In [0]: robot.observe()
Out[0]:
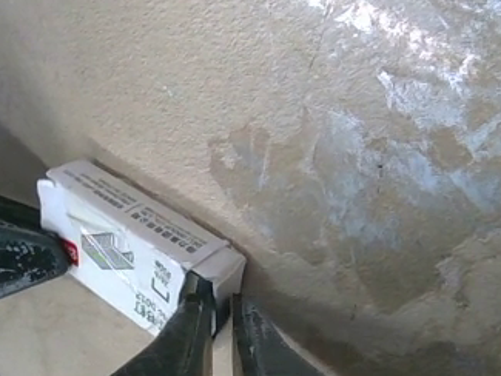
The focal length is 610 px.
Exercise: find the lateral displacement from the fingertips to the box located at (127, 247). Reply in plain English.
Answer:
To line the gripper up with the box located at (127, 247), it needs to move 24 mm left.
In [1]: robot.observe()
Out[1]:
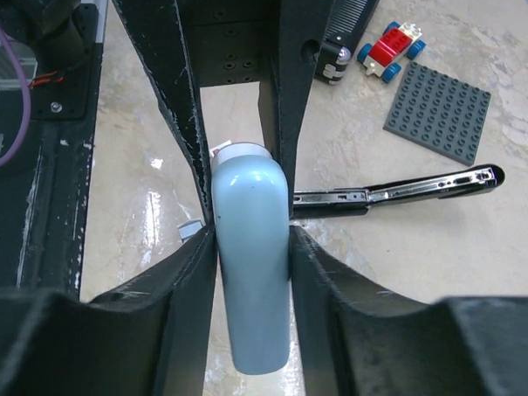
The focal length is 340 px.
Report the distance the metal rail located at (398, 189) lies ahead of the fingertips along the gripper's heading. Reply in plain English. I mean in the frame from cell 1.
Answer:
Along the gripper's pointing direction, the metal rail located at (398, 189) lies ahead of the fingertips by 176 mm.
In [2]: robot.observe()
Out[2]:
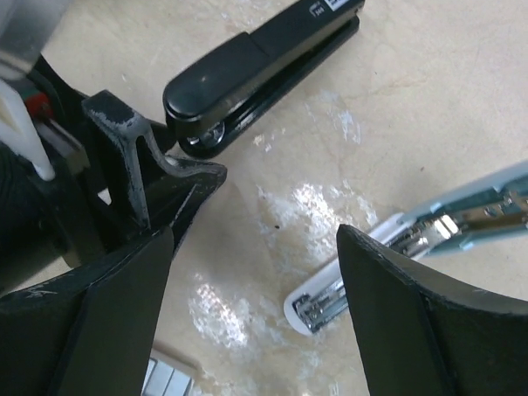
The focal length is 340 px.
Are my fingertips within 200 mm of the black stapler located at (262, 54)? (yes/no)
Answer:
yes
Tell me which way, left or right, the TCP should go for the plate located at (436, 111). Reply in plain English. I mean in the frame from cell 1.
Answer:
Measured against the claw, the plate located at (436, 111) lies right.
